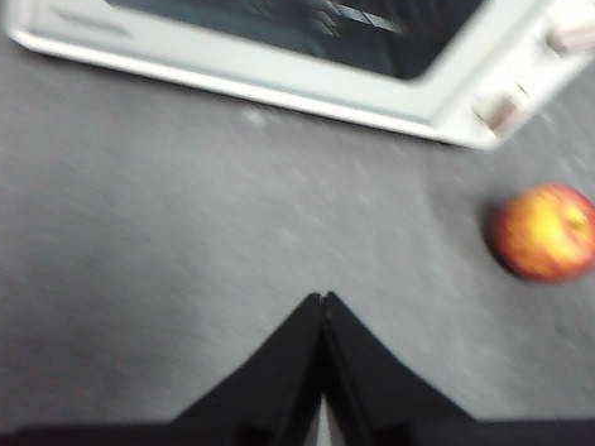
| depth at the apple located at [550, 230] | 414 millimeters. |
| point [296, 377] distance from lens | 92 millimeters. |
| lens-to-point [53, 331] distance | 292 millimeters. |
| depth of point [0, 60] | 364 millimeters. |
